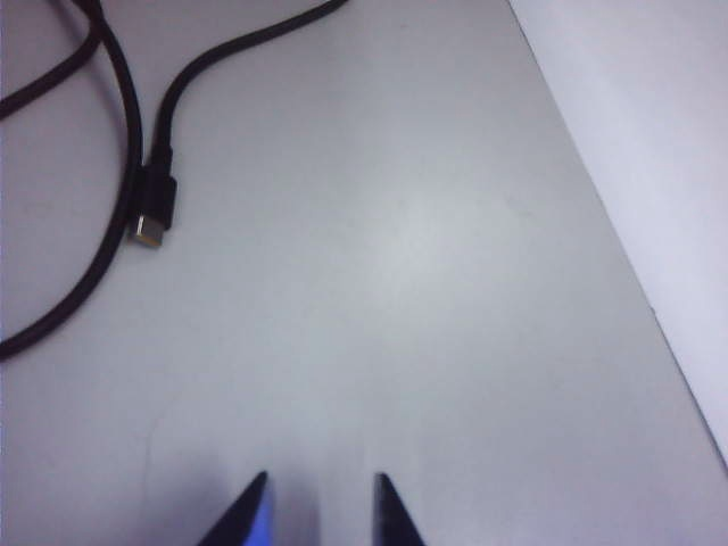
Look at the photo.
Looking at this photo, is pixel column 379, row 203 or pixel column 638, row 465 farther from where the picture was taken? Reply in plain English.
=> That would be pixel column 379, row 203.
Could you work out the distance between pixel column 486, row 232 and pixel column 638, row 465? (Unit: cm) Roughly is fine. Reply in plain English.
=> Close to 8cm.
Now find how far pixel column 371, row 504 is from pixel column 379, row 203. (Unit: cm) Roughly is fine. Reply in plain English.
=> Around 9cm, point to point.
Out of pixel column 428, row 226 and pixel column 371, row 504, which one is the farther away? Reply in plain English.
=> Pixel column 428, row 226 is the farther one.
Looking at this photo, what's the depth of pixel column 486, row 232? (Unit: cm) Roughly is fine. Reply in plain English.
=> About 18cm.
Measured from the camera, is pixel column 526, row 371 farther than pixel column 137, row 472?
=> Yes.
